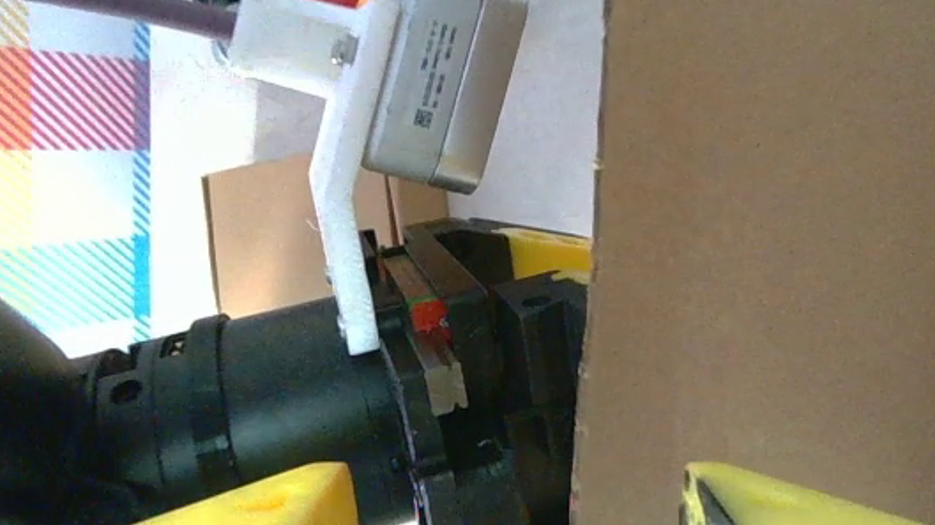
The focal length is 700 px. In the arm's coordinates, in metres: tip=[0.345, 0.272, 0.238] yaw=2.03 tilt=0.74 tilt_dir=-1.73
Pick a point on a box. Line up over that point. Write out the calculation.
Box: at (267, 257)
Spot straight below the gripper: (858, 296)
Offset right in the picture ≈ -0.340 m
Offset up in the picture ≈ 0.005 m
Picture right, in the arm's axes = (cos(yaw), sin(yaw)) = (cos(2.03), sin(2.03)) = (-0.443, 0.896)
Picture up, in the arm's axes = (-sin(yaw), cos(yaw)) = (-0.896, -0.443)
Move = offset right · picture right + offset up · picture up = -0.340 · (-0.443, 0.896) + 0.005 · (-0.896, -0.443) = (0.146, -0.307) m
New position = tip + move = (0.345, 0.272) + (0.146, -0.307) = (0.491, -0.035) m
Distance to move = √(0.146² + (-0.307)²) = 0.340 m
Lined up to begin with (within 0.02 m)? 0.340 ≥ 0.02, so no
